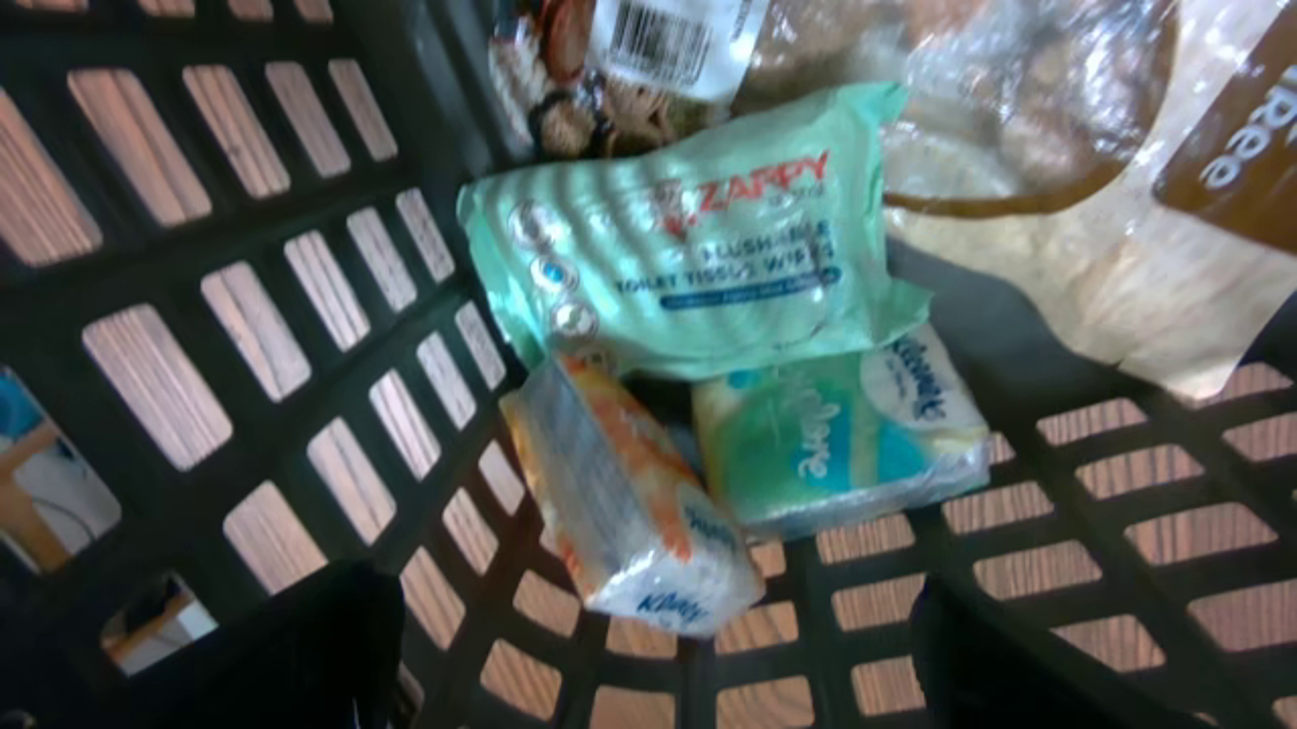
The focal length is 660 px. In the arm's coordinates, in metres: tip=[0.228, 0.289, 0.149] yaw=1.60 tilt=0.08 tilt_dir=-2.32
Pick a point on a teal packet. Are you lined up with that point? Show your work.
Teal packet: at (681, 262)
Where the gripper would land: (671, 343)
Gap right in the image: about 0.003 m
Gap up in the image: about 0.026 m
Image right, in the arm's axes = (cos(yaw), sin(yaw)) = (cos(1.60), sin(1.60)) = (-0.029, 1.000)
Image up, in the arm's axes = (-sin(yaw), cos(yaw)) = (-1.000, -0.029)
Move = gap right * image right + gap up * image up = 0.003 * (-0.029, 1.000) + 0.026 * (-1.000, -0.029) = (-0.026, 0.002) m
New position = tip + move = (0.228, 0.289) + (-0.026, 0.002) = (0.202, 0.291) m
Length of the move = sqrt((-0.026)^2 + 0.002^2) = 0.026 m
Lined up (within 0.02 m)? 0.026 >= 0.02, so no
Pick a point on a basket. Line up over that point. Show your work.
Basket: at (217, 436)
Where the gripper would land: (671, 343)
Gap right in the image: about -0.075 m
Gap up in the image: about 0.013 m (as if seen from straight overhead; perspective puts the point's pixel below the landing spot)
Image right, in the arm's axes = (cos(yaw), sin(yaw)) = (cos(1.60), sin(1.60)) = (-0.029, 1.000)
Image up, in the arm's axes = (-sin(yaw), cos(yaw)) = (-1.000, -0.029)
Move = gap right * image right + gap up * image up = -0.075 * (-0.029, 1.000) + 0.013 * (-1.000, -0.029) = (-0.011, -0.075) m
New position = tip + move = (0.228, 0.289) + (-0.011, -0.075) = (0.217, 0.214) m
Length of the move = sqrt((-0.011)^2 + (-0.075)^2) = 0.076 m
Lined up already (within 0.02 m)? 0.076 >= 0.02, so no
